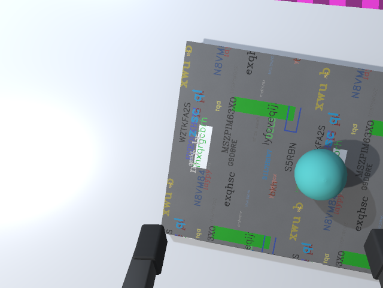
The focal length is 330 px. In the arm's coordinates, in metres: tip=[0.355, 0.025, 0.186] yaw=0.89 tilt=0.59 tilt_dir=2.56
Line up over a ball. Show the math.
Ball: pixel (320, 174)
Spot straight below the gripper: (265, 165)
Error right in the image ≈ 0.040 m
Error up in the image ≈ 0.003 m
Image right, in the arm's axes = (cos(yaw), sin(yaw)) = (cos(0.89), sin(0.89)) = (0.629, 0.777)
Image up, in the arm's axes = (-sin(yaw), cos(yaw)) = (-0.777, 0.629)
Move = error right * image right + error up * image up = 0.040 * (0.629, 0.777) + 0.003 * (-0.777, 0.629) = (0.023, 0.033) m
Goal = tip + move = (0.355, 0.025) + (0.023, 0.033) = (0.378, 0.058) m
Distance to move = sqrt(0.023^2 + 0.033^2) = 0.040 m
Lined up already (within 0.02 m)? 0.040 >= 0.02, so no
